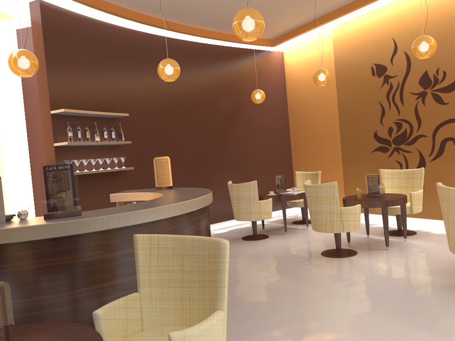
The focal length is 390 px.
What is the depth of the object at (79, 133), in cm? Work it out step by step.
Edges: (78, 122), (79, 141)
True span ≈ 28.4 cm
Span in the image = √((79 - 78)² + (141 - 122)²) = 19 px
Depth = focal length · true span / span in the image = 390 · 28.4 / 19 = 582.9 cm
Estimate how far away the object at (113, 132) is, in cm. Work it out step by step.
Edges: (111, 123), (112, 141)
True span ≈ 28.5 cm
Span in the image = √((112 - 111)² + (141 - 123)²) = 18 px
Depth = focal length · true span / span in the image = 390 · 28.5 / 18 = 617.5 cm
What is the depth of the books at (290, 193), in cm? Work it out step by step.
Edges: (279, 194), (304, 192)
True span ≈ 45.6 cm
Span in the image = √((304 - 279)² + (194 - 192)²) = 25 px
Depth = focal length · true span / span in the image = 390 · 45.6 / 25 = 711.4 cm
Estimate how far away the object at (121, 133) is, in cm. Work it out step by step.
Edges: (120, 123), (121, 141)
True span ≈ 30.1 cm
Span in the image = √((121 - 120)² + (141 - 123)²) = 18 px
Depth = focal length · true span / span in the image = 390 · 30.1 / 18 = 652.2 cm
